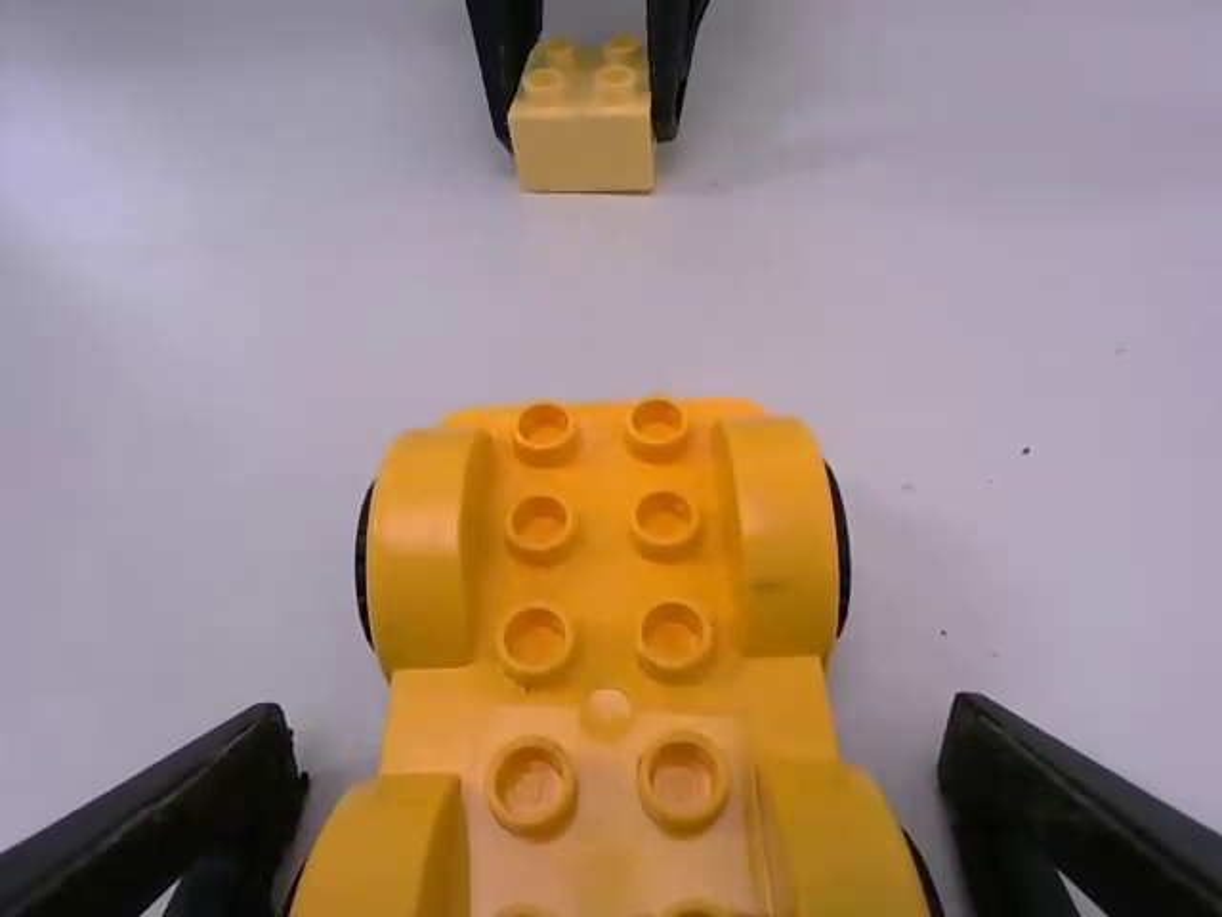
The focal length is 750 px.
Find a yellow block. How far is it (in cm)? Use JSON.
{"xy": [579, 113], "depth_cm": 16.7}
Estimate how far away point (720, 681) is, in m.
0.087
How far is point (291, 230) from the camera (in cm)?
18.0
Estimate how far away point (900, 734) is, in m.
0.104
